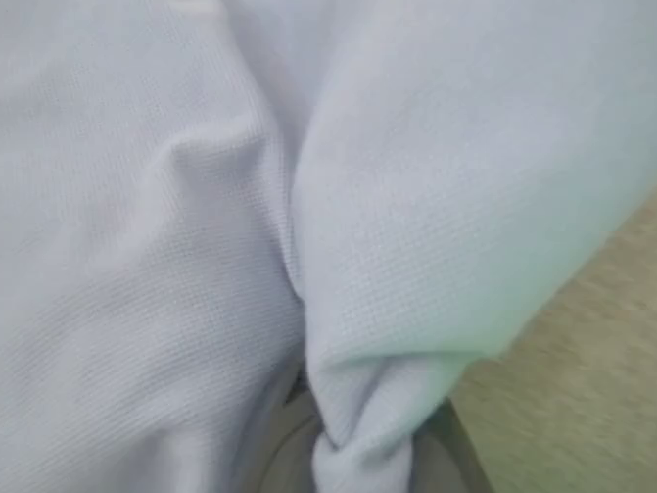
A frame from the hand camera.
how far away is the spot at (599,338) from the camera in this shot 4.8 inches
Say the depth of the spot at (656,392). 4.7 inches
Say the depth of the spot at (549,428). 4.7 inches
How far apart are the spot at (656,392) and the spot at (602,368) in real space, point to point? 0.6 inches
If you measured straight from the spot at (558,468) to the spot at (590,414) with a ruler, what would you get? 0.6 inches
what depth is the spot at (590,414) at 4.7 inches
quick q: the spot at (558,468) under 2.4 inches from the cam? no
How far into the scene is the spot at (602,368), counting from the camera? 4.8 inches
